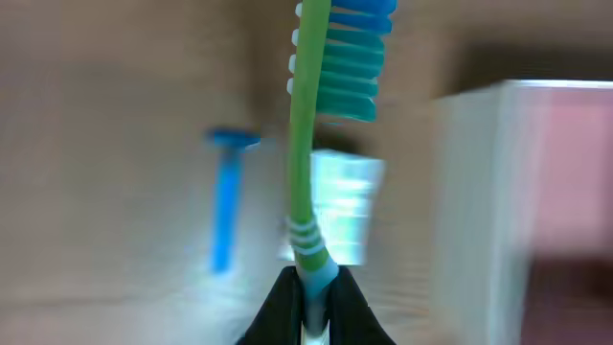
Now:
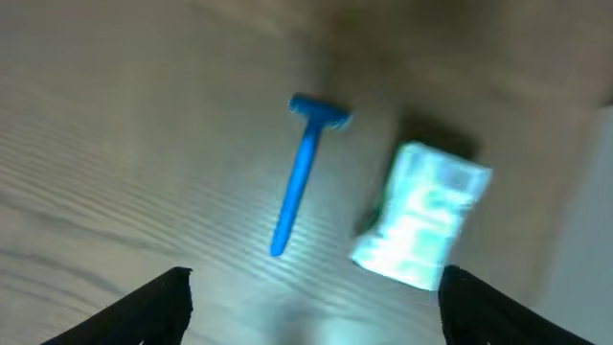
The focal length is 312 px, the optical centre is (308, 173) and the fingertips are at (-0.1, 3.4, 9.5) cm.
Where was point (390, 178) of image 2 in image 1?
[310, 182]
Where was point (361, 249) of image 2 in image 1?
[287, 247]
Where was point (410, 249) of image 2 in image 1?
[335, 235]
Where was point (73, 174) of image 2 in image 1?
out of view
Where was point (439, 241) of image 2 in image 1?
[356, 222]
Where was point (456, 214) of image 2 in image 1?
[365, 198]
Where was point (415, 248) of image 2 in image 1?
[339, 234]
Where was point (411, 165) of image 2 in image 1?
[323, 168]
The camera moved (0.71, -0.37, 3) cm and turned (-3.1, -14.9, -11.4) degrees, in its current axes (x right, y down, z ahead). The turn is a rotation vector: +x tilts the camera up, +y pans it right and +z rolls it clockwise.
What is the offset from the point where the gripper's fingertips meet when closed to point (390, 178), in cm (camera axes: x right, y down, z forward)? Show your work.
Match in image 1: (310, 182)
Lens distortion: small
Corrected for the turn = (310, 182) rotated by (3.1, 14.9, 11.4) degrees = (392, 174)
Parallax in y = 174 - 178 = -4 px, too small to triangulate
Depth by eye ≈ 19.5 cm
Right of the camera = (x - centre x) * depth / focal length = (390 - 308) * 19.5 / 312 = 5.1 cm
Down from the camera = (y - centre y) * depth / focal length = (178 - 173) * 19.5 / 312 = 0.3 cm
From the fingertips = (right, down, depth) - fingertips = (5.1, 0.3, 19.5) - (-0.1, 3.4, 9.5) = (5.2, -3.1, 10.0) cm
Is that point where the fingertips would close? no
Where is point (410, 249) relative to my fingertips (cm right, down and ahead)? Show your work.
Match in image 1: (335, 235)
Lens distortion: small
Corrected for the turn = (335, 235) rotated by (3.1, 14.9, 11.4) degrees = (407, 233)
Parallax in y = 233 - 249 = -16 px
Pixels from centre = 233 - 173 = 60 px
Depth = (focal length * move down - pixels from centre * move ahead) / parallax = (312 * (-0.37) - 60 * 3) / (-16) = (-115.44 - 180) / (-16) = -295.44 / (-16) = 18.5 cm
Right of the camera = (x - centre x) * depth / focal length = (410 - 308) * 18.5 / 312 = 6.0 cm
Down from the camera = (y - centre y) * depth / focal length = (249 - 173) * 18.5 / 312 = 4.5 cm
From the fingertips = (right, down, depth) - fingertips = (6.0, 4.5, 18.5) - (-0.1, 3.4, 9.5) = (6.1, 1.1, 9.0) cm
Is that point where the fingertips would close? no
